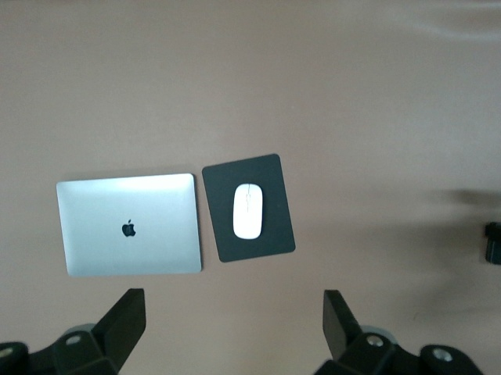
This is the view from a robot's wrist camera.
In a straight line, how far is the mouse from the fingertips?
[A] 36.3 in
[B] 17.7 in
B
